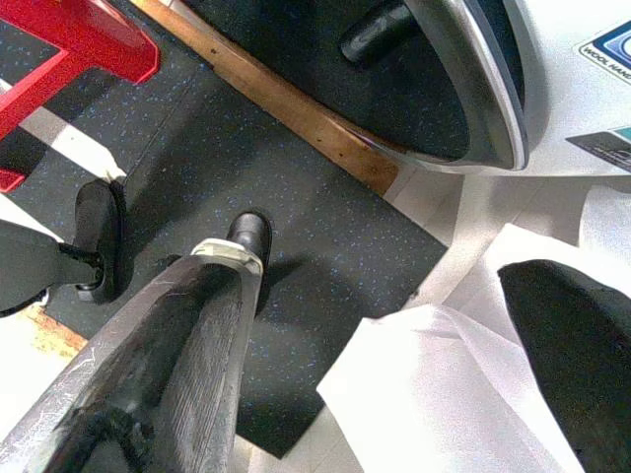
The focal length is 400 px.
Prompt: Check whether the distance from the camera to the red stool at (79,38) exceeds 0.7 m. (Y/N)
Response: N.

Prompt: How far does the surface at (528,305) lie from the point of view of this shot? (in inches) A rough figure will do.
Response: 4 in.

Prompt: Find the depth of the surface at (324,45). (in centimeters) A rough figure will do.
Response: 48 cm.

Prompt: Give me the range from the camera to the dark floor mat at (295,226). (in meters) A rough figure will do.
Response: 0.64 m.

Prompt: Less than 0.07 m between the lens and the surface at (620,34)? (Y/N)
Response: N.

